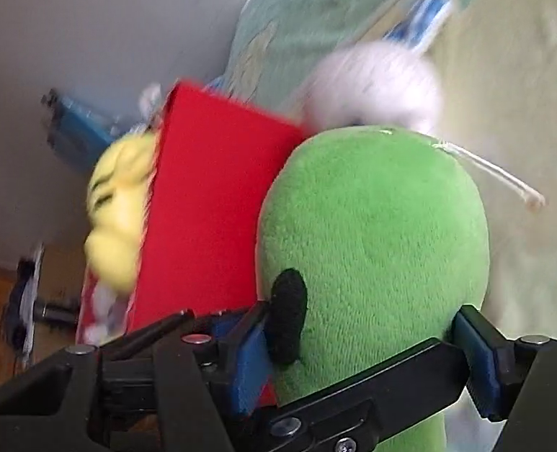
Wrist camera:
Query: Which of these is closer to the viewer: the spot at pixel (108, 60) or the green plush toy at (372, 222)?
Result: Should be the green plush toy at (372, 222).
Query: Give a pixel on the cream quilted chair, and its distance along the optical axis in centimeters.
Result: This image doesn't seem to have a cream quilted chair in it.
